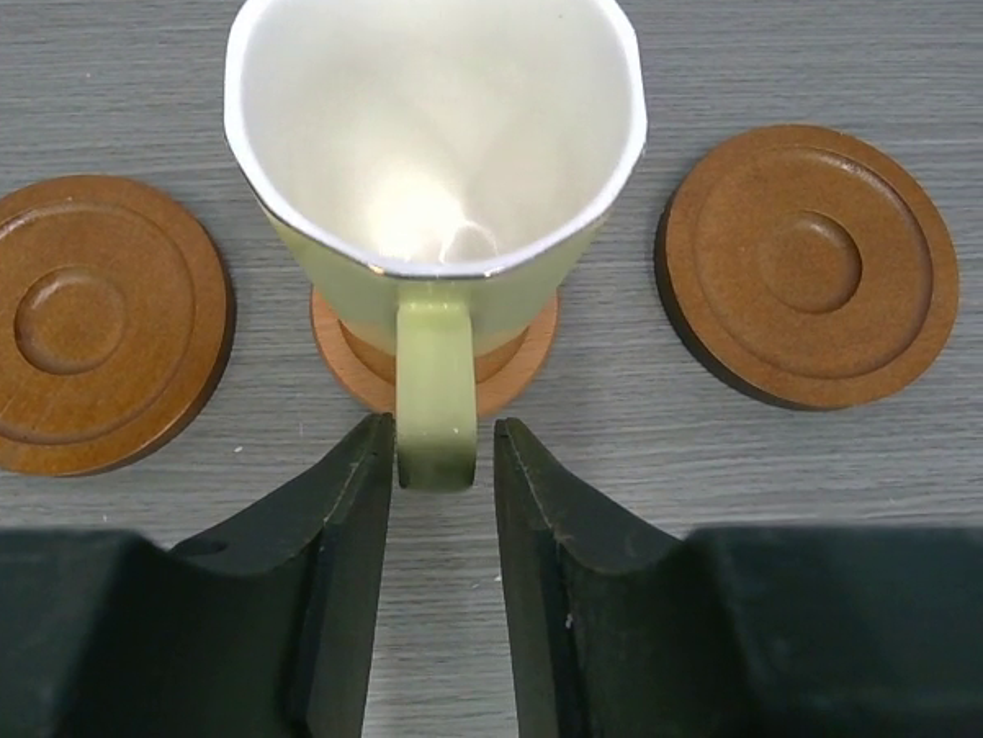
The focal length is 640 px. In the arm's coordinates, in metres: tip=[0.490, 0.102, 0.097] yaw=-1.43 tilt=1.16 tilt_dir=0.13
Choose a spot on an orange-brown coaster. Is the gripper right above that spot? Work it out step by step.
Orange-brown coaster: pixel (807, 262)
Spot straight below the gripper: (441, 429)
Error right in the picture ≈ 0.137 m
Error up in the picture ≈ 0.075 m
Picture right, in the arm's axes = (cos(yaw), sin(yaw)) = (cos(-1.43), sin(-1.43)) = (0.140, -0.990)
Picture up, in the arm's axes = (-sin(yaw), cos(yaw)) = (0.990, 0.140)
Move = error right × picture right + error up × picture up = 0.137 × (0.140, -0.990) + 0.075 × (0.990, 0.140) = (0.093, -0.125) m
Goal = tip + move = (0.490, 0.102) + (0.093, -0.125) = (0.583, -0.023) m
Length of the move = √(0.093² + (-0.125)²) = 0.156 m
Lined up (within 0.02 m)? 0.156 ≥ 0.02, so no
